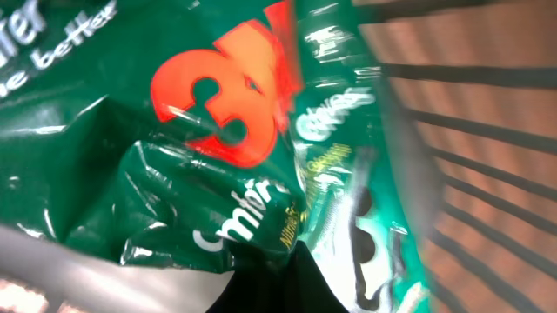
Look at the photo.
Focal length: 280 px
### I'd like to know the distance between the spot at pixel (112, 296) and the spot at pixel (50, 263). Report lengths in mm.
39 mm

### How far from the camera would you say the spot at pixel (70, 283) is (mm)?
160 mm

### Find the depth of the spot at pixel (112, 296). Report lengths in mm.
169 mm

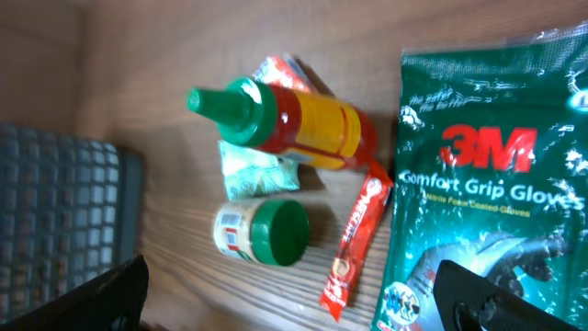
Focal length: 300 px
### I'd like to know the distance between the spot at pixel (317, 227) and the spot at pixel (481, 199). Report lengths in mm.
156 mm

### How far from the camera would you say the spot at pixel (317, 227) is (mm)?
315 mm

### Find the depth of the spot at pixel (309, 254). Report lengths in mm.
320 mm

